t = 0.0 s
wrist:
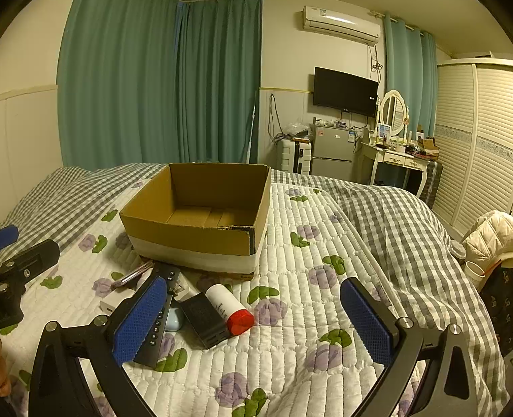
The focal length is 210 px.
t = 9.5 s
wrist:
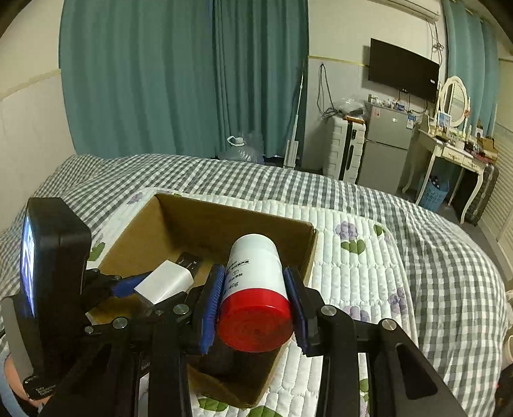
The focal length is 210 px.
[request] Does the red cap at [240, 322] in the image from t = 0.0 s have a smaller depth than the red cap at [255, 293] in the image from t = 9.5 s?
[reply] No.
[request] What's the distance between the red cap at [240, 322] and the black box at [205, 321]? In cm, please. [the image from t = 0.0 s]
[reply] ~4.5 cm.
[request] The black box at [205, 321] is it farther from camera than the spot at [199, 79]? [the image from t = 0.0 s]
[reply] No.
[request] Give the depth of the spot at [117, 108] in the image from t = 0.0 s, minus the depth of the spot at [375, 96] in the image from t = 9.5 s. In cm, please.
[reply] -37.6 cm.
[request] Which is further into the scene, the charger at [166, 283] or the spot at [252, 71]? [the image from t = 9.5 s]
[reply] The spot at [252, 71].
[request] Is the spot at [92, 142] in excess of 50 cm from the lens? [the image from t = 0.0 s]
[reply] Yes.
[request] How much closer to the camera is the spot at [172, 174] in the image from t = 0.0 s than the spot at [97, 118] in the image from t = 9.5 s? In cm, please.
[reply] 37.8 cm.
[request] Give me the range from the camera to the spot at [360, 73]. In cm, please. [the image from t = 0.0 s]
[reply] ~172.5 cm.
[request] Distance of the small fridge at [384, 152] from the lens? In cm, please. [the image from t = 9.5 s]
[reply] ~142.2 cm.
